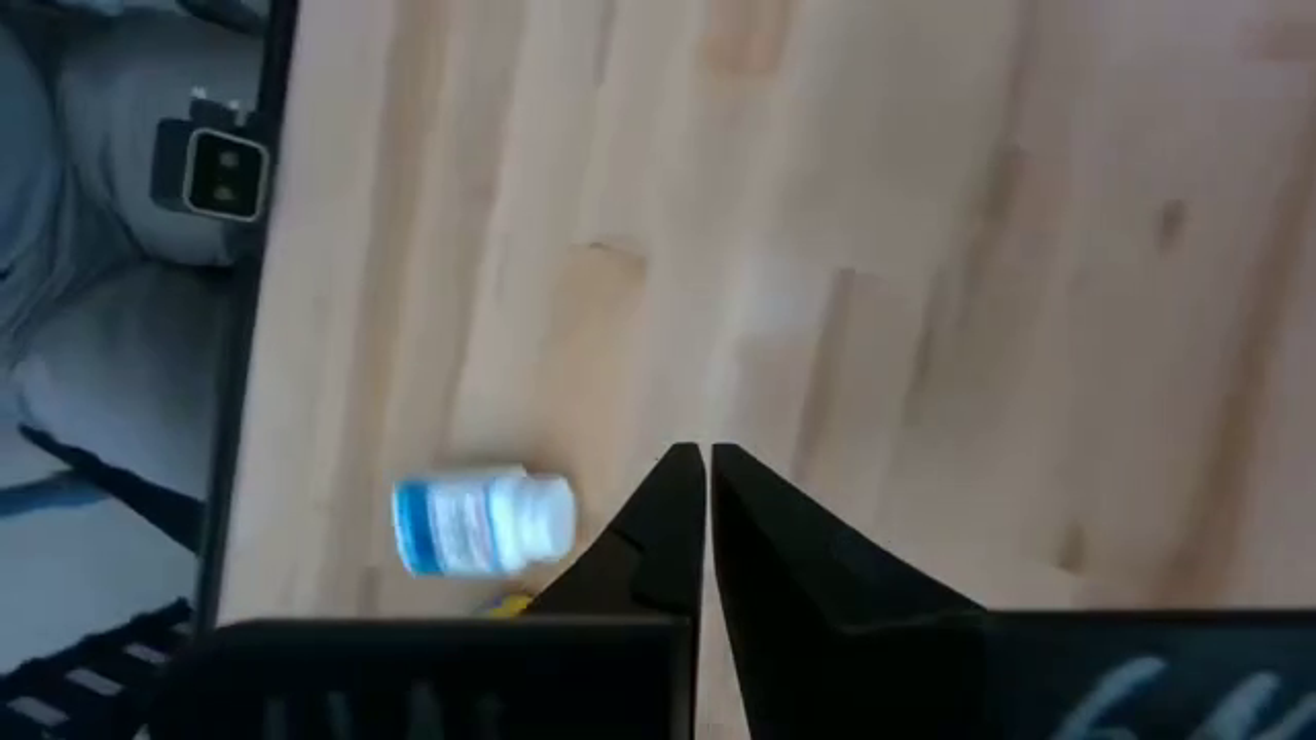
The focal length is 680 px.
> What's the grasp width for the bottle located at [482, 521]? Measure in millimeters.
Roughly 51 millimeters.
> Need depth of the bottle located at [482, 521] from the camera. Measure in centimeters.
Roughly 32.2 centimeters.
